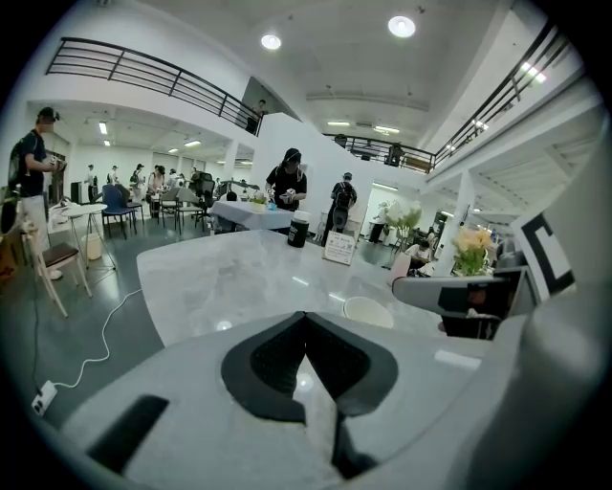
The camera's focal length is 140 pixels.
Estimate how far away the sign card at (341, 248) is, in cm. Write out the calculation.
Actual span: about 11.9 cm
Endpoints: (325, 244), (353, 251)
Span in the image = sqrt((353 - 325)^2 + (251 - 244)^2) = 29 px
Distance = focal length * actual span / span in the image = 140 * 11.9 / 29 = 57.4 cm
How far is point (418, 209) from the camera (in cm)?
38.5
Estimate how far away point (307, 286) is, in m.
0.371
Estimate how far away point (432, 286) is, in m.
0.101
